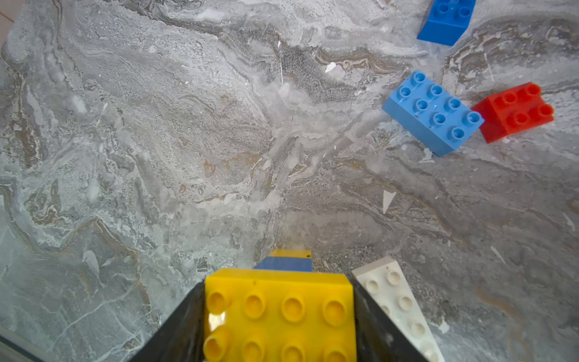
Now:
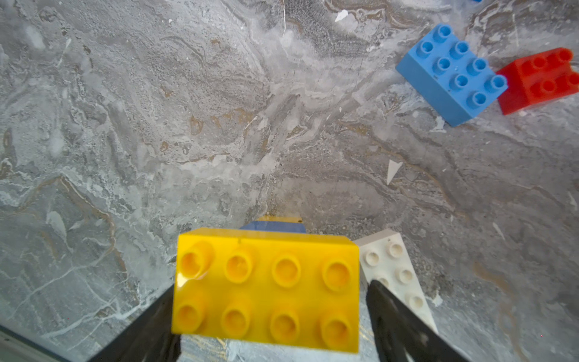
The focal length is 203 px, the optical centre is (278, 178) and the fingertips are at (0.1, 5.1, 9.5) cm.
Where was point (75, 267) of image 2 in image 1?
[105, 301]
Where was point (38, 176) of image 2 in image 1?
[77, 219]
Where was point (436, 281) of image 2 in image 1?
[440, 306]
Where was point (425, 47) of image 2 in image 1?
[404, 92]
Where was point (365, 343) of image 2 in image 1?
out of view
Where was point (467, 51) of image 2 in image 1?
[442, 92]
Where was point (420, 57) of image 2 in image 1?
[401, 100]
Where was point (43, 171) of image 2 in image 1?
[82, 215]
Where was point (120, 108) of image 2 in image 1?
[146, 158]
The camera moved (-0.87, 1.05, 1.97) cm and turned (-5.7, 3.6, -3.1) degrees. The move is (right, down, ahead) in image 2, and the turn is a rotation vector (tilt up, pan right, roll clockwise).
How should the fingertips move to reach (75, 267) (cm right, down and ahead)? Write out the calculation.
Match in image 1: (105, 301)
Lens distortion: small
Corrected for the turn = (105, 301) rotated by (5.7, -3.6, 3.1) degrees = (86, 271)
Parallax in x = 86 - 75 = 11 px
Pixels from centre = 86 - 278 = -192 px
Depth = (focal length * move right - pixels from centre * move ahead) / parallax = (203 * (-0.87) - (-192) * 1.97) / 11 = (-176.61 - (-378.24)) / 11 = 201.63 / 11 = 18.3 cm
Right of the camera ~ -18.3 cm
Down from the camera ~ 7.5 cm
Offset = (right, down, depth) - fingertips = (-18.3, 7.5, 18.3) - (0.1, 5.1, 9.5) = (-18.4, 2.4, 8.8) cm
Would closing now pinch that exact spot? no
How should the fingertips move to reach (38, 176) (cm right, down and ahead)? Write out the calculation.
Match in image 1: (77, 219)
Lens distortion: small, but non-square pixels can throw off triangulation
Estimated depth ~ 19.1 cm
Right of the camera = (x - centre x) * depth / focal length = (38 - 278) * 19.1 / 203 = -22.6 cm
Down from the camera = (y - centre y) * depth / focal length = (176 - 178) * 19.1 / 203 = -0.2 cm
Offset = (right, down, depth) - fingertips = (-22.6, -0.2, 19.1) - (0.1, 5.1, 9.5) = (-22.7, -5.3, 9.6) cm
Would closing now pinch that exact spot? no
